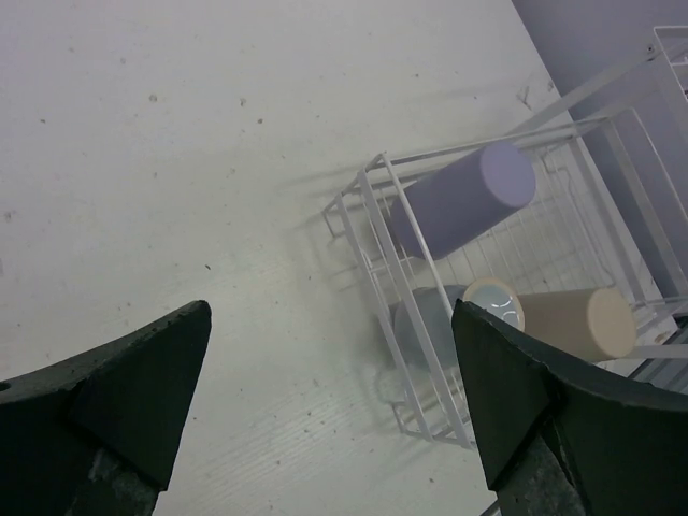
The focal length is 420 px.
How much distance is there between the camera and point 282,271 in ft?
1.401

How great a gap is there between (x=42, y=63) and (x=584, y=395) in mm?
493

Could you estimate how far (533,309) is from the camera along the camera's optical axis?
39.5 centimetres

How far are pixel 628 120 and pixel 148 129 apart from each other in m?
0.717

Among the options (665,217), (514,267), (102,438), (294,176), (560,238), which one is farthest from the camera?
(665,217)

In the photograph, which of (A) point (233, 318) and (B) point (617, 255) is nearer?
(A) point (233, 318)

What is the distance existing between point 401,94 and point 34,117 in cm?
40.7

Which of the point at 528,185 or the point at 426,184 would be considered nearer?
the point at 528,185

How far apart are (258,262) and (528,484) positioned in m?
0.353

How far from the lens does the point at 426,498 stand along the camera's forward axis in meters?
0.430

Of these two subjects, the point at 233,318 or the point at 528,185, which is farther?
the point at 233,318

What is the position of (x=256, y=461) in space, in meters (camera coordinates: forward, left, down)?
(0.373, 0.084, 0.179)

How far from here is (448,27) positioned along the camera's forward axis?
63.3 cm

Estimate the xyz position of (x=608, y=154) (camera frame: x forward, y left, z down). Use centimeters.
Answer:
(71.9, -44.8, -18.6)

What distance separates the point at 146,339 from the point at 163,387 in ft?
0.056

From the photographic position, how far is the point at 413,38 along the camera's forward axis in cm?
59.4

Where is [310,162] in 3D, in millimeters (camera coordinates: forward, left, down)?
(472, 46, -111)

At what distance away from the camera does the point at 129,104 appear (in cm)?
40.5

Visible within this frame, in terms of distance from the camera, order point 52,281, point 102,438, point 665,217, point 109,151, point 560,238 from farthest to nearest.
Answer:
point 665,217 > point 560,238 > point 109,151 > point 52,281 > point 102,438

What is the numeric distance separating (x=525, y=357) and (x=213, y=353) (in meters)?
0.334

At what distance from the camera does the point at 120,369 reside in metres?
0.096

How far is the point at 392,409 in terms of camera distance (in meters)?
0.440

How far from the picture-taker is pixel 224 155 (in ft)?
1.417
